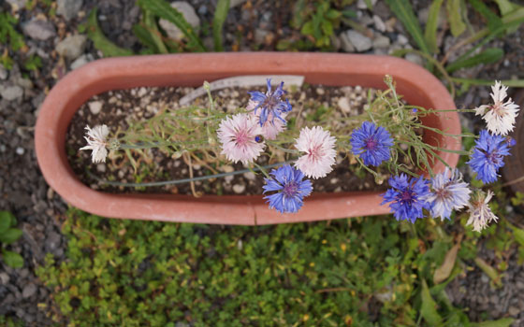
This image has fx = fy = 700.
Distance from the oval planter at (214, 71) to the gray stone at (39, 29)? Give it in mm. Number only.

250

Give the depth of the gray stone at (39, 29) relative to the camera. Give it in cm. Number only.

83

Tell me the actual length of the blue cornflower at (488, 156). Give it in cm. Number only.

4

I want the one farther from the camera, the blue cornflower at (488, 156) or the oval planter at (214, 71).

oval planter

